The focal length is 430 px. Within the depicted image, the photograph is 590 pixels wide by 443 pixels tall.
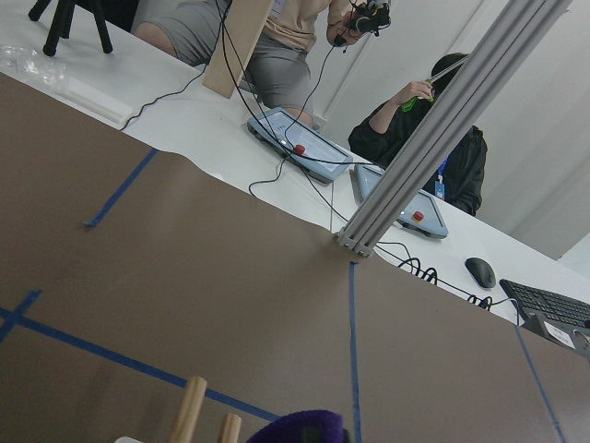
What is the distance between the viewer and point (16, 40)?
3.222 ft

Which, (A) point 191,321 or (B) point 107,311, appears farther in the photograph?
(A) point 191,321

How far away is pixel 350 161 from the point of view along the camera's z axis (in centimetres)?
132.4

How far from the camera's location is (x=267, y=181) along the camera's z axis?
3.512 feet

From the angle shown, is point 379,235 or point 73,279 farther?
point 379,235

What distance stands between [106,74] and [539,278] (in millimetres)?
1461

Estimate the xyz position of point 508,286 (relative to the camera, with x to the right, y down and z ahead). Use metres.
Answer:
(0.621, 0.182, 1.250)

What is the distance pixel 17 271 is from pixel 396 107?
1.405m

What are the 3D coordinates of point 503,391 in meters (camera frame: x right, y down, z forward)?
(0.352, 0.284, 0.723)

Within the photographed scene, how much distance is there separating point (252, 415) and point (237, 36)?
3.465ft

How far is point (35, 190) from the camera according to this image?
562 mm

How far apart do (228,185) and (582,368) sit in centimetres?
83.5

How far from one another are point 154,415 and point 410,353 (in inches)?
16.27

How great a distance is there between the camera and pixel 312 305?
2.143 feet

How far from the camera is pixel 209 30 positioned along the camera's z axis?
4.816 feet

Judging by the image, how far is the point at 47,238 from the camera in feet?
1.700

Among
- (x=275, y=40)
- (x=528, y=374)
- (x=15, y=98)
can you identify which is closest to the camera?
(x=15, y=98)

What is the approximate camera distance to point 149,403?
43.2cm

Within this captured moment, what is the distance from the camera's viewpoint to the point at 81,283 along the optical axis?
19.48 inches

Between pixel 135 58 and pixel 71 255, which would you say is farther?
pixel 135 58

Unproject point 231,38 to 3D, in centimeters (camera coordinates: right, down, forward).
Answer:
(-18.1, -52.8, 121.9)

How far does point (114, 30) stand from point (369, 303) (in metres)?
1.115

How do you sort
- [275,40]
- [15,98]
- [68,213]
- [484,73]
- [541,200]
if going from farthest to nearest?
[541,200] → [275,40] → [15,98] → [484,73] → [68,213]
